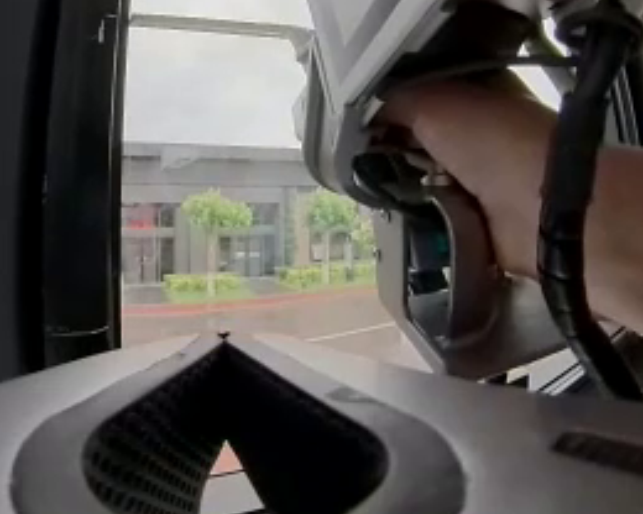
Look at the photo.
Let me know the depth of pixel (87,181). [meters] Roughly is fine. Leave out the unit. 0.16
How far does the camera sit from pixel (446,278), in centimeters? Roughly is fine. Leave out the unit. 15
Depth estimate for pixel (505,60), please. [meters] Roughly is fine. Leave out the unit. 0.12
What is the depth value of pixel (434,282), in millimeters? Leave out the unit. 153
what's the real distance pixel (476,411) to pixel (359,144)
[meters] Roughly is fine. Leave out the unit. 0.09
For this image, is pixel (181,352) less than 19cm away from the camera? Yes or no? yes
